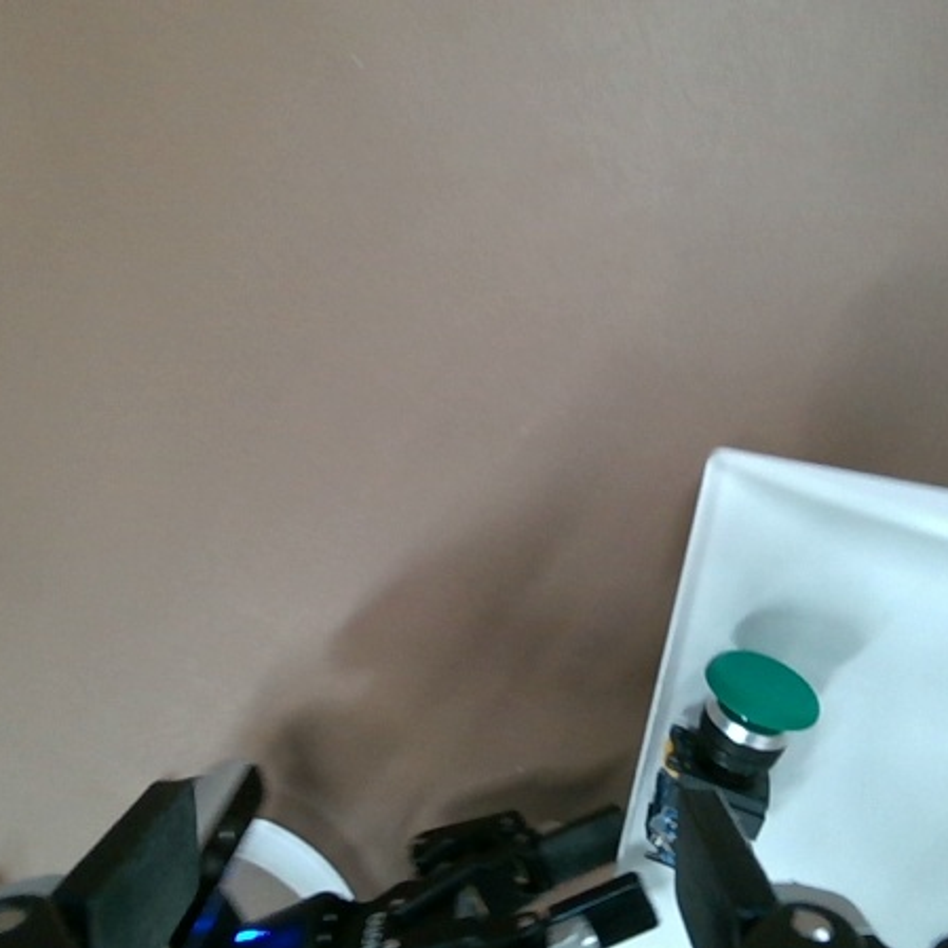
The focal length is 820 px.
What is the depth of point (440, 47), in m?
0.324
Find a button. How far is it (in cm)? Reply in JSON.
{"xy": [744, 716], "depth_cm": 26.0}
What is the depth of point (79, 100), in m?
0.365
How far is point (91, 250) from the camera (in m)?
0.386
